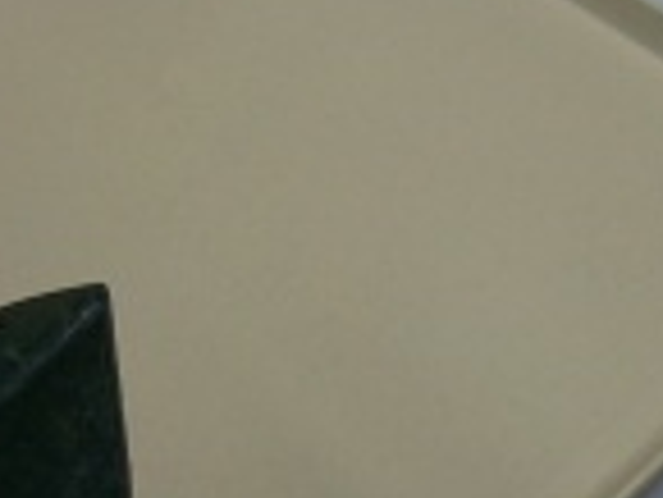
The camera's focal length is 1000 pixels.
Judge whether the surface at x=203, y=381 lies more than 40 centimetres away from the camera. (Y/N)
N
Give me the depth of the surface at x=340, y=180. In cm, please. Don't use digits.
twenty-eight centimetres
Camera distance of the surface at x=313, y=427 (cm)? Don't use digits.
twenty-three centimetres
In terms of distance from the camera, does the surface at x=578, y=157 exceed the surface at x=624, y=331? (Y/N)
Y
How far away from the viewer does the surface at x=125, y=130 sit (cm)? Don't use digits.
thirty-one centimetres
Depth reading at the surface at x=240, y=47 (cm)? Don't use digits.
thirty-three centimetres
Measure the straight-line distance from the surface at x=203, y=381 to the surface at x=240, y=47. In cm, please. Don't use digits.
thirteen centimetres
